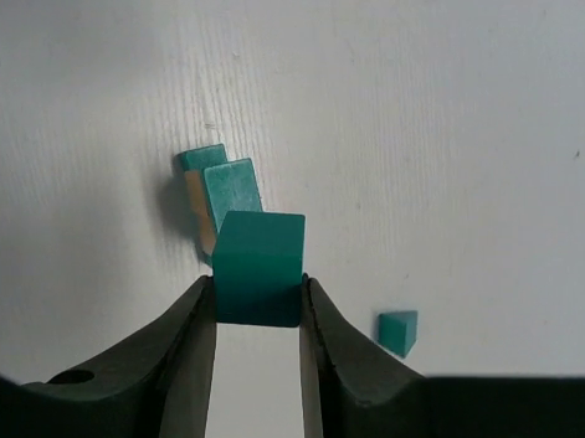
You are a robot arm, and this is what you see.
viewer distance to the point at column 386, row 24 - 0.36 m
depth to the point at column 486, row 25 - 0.39 m
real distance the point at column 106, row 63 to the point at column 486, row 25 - 0.29 m
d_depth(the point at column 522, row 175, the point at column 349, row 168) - 0.06 m
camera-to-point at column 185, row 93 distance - 0.31 m
